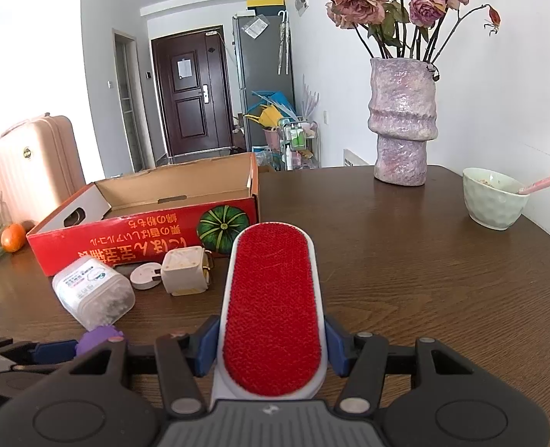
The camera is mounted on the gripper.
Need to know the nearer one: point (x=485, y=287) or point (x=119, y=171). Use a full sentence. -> When point (x=485, y=287) and point (x=119, y=171) are compared by distance to the camera, the closer is point (x=485, y=287).
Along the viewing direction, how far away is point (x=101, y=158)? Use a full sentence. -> Seen from the camera, point (x=101, y=158) lies at a depth of 2.47 meters.
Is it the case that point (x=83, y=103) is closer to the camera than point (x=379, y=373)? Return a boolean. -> false
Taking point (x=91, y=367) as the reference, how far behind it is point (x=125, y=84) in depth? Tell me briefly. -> Relative to point (x=91, y=367), point (x=125, y=84) is further back by 3.08 meters.
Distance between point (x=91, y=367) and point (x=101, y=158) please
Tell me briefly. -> Going straight from point (x=91, y=367) to point (x=101, y=158) covers 3.02 meters.
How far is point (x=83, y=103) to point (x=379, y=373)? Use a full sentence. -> The actual distance between point (x=83, y=103) and point (x=379, y=373) is close to 3.04 meters.
